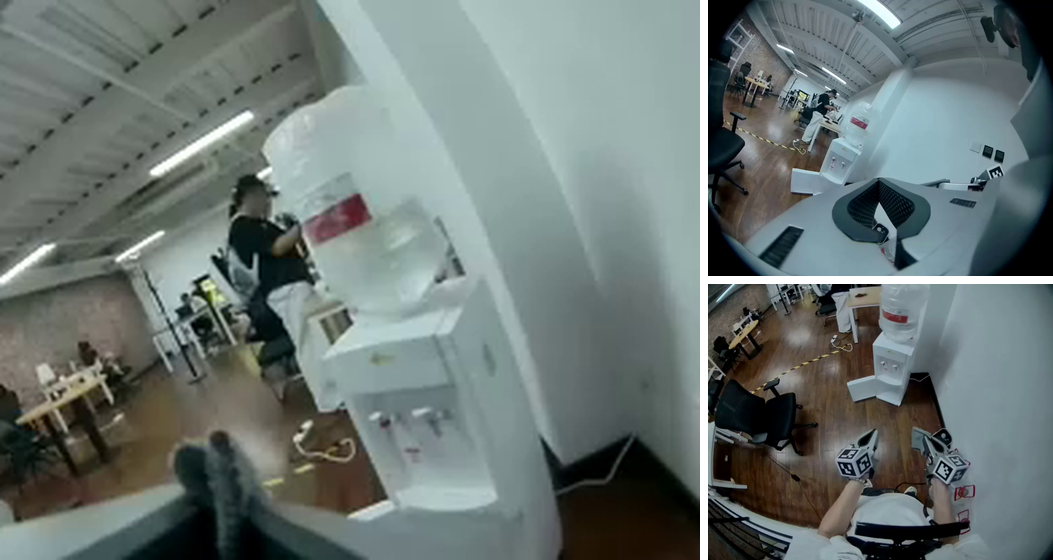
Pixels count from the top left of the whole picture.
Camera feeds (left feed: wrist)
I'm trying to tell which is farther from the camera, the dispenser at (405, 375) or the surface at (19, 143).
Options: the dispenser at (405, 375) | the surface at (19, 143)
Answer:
the surface at (19, 143)
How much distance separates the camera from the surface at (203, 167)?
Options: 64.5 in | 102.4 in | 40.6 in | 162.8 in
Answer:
162.8 in
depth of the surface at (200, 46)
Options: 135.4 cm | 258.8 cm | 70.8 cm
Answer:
258.8 cm
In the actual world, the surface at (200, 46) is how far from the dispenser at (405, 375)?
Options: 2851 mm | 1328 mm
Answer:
2851 mm
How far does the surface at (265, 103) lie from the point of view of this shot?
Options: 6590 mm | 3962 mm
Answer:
3962 mm
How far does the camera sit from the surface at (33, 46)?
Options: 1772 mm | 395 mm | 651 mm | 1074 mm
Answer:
1772 mm
